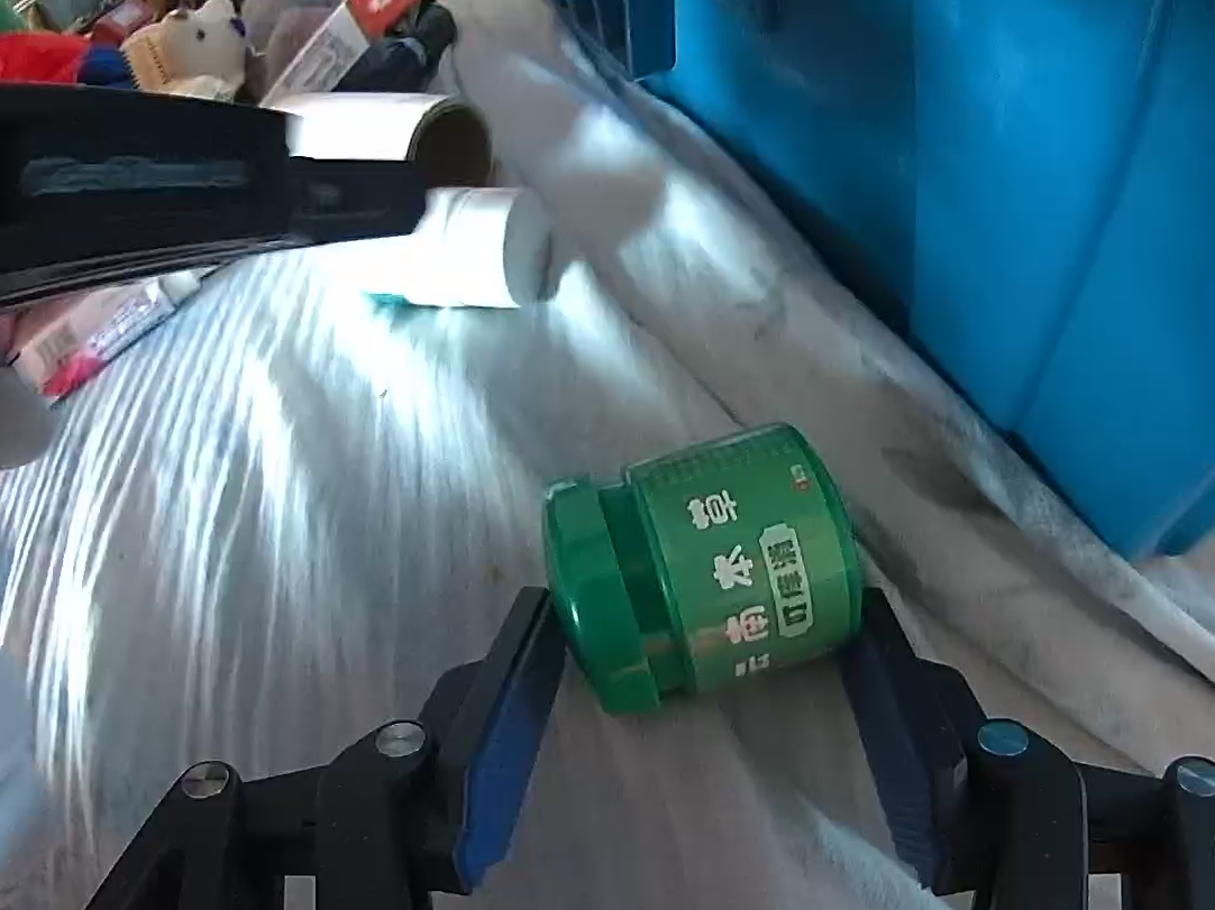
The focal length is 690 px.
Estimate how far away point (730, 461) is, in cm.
10.8
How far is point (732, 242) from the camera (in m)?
0.180
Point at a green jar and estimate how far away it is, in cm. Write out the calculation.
Position in the image: (700, 571)
Edges: (559, 608), (849, 529)
Size in pixels = √((849 - 559)² + (608 - 529)²) = 301 px
True size ≈ 4.4 cm
Distance from the camera = focal length · true size / size in pixels = 690 · 4.4 / 301 = 10.1 cm
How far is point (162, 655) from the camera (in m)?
0.119
